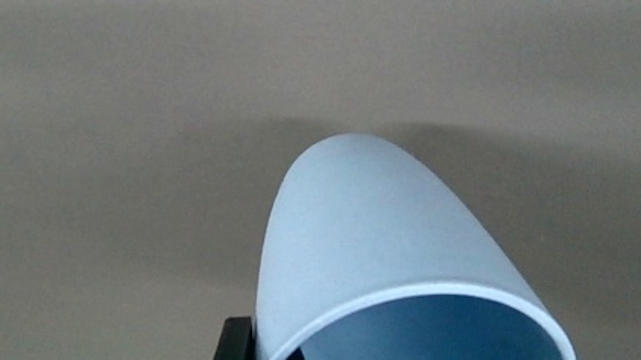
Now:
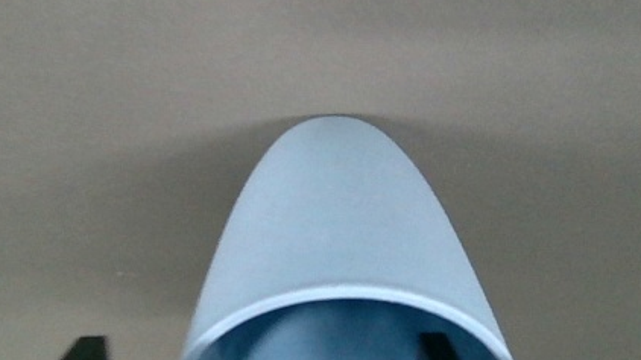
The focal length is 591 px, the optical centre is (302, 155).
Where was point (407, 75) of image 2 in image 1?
[518, 131]
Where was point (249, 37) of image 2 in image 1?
[395, 92]
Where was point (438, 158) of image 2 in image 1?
[538, 201]
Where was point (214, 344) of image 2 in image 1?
[355, 314]
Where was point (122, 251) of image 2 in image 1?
hidden
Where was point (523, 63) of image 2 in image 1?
[616, 129]
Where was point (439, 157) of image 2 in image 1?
[539, 200]
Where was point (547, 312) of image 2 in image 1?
[629, 349]
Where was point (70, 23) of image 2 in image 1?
[262, 72]
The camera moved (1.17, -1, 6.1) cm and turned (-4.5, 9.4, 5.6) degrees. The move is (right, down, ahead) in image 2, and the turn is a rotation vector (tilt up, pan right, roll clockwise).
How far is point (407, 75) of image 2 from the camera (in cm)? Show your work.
In image 1: (518, 131)
Lens distortion: small
Without the rotation = (518, 131) rotated by (4.5, -9.4, -5.6) degrees = (409, 71)
Parallax in y = 71 - 75 = -4 px, too small to triangulate
Estimated depth: about 20.3 cm
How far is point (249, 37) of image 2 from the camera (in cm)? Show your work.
In image 1: (395, 92)
Lens distortion: small
Without the rotation = (395, 92) rotated by (4.5, -9.4, -5.6) degrees = (289, 41)
Parallax in x = 289 - 249 = 40 px
Pixels from centre = 289 - 302 = -13 px
Depth = (focal length * move right - pixels from centre * move ahead) / parallax = (591 * 1.17 - (-13) * 6.1) / 40 = (691.47 - (-79.3)) / 40 = 770.77 / 40 = 19.3 cm
